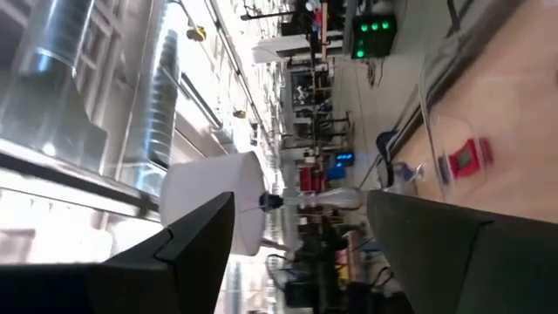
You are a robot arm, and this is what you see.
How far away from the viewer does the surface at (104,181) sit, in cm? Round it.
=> 212
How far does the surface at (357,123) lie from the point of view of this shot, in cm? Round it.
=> 562
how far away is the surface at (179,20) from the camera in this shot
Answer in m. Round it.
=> 3.57
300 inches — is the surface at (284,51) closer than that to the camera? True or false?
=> true
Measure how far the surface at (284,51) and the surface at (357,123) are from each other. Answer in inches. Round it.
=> 91
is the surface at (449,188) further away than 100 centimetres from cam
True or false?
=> false
